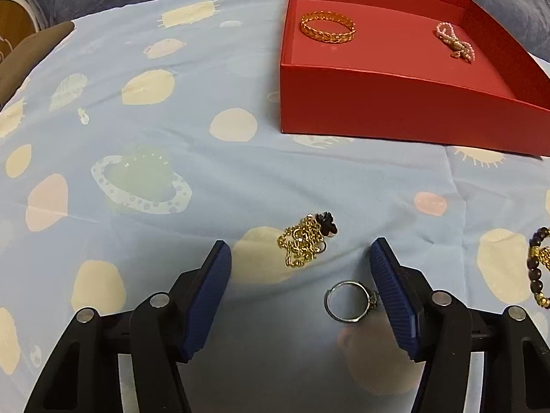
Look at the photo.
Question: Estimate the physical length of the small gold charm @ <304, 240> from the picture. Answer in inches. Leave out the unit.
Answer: 1.1

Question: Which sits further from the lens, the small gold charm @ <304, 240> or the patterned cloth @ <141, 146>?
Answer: patterned cloth

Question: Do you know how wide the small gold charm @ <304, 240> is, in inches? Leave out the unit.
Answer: 0.7

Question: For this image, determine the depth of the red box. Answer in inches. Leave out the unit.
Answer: 5.1

